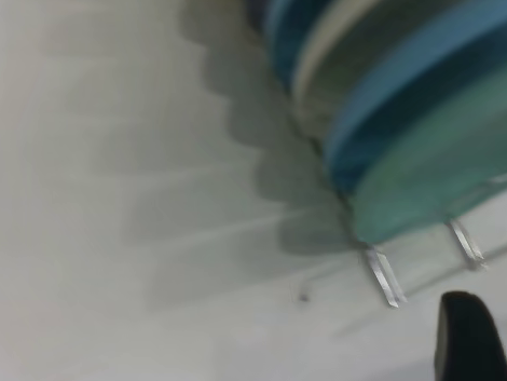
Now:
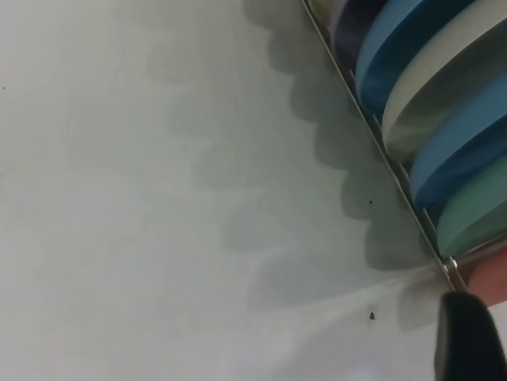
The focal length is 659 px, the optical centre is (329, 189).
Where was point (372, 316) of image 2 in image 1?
[303, 298]
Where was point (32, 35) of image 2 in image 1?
out of view
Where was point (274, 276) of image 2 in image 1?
[192, 262]
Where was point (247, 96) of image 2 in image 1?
[158, 71]
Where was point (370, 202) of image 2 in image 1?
[297, 178]
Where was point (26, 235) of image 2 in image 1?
out of view
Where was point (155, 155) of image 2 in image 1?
[54, 140]
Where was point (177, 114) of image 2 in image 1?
[78, 94]
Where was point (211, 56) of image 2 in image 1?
[116, 29]
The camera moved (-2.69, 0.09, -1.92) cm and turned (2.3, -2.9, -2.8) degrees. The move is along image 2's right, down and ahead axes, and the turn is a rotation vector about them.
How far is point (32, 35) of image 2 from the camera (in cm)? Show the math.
Match in image 1: out of view, so can't triangulate
Depth by eye ≈ 36.8 cm
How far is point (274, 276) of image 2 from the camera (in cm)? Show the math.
Match in image 1: (192, 262)
Lens distortion: small
Without the rotation = (192, 262) rotated by (-2.3, 2.9, 2.8) degrees = (222, 282)
Shift in x = 222 - 274 = -52 px
Pixels from centre = 222 - 329 = -107 px
Depth = (focal length × move right - pixels from centre × move ahead) / shift = (659 × (-2.69) - (-107) × (-1.92)) / (-52) = (-1772.71 - 205.44) / (-52) = -1978.15 / (-52) = 38.0 cm
